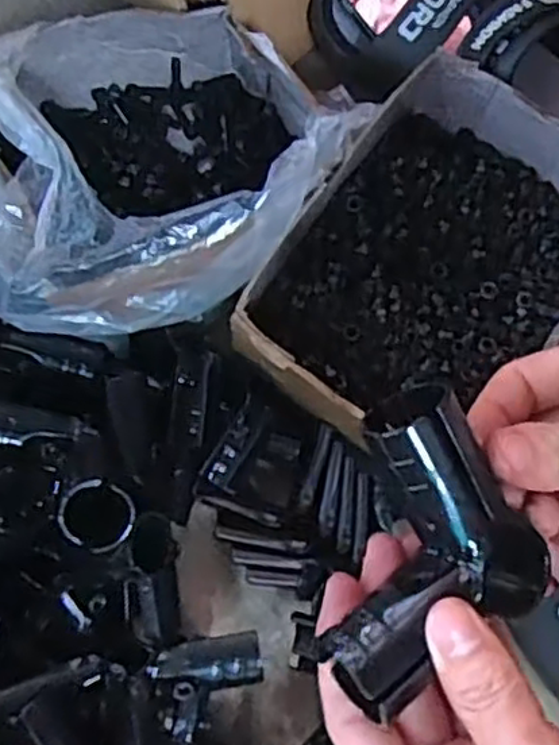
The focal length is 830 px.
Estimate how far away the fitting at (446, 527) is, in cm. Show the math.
Edges: (316, 658), (509, 504)
Real span ≈ 8.2 cm
Apparent span = √((509 - 316)² + (658 - 504)²) = 247 px
Distance from the camera = focal length · real span / apparent span = 830 · 8.2 / 247 = 27.6 cm
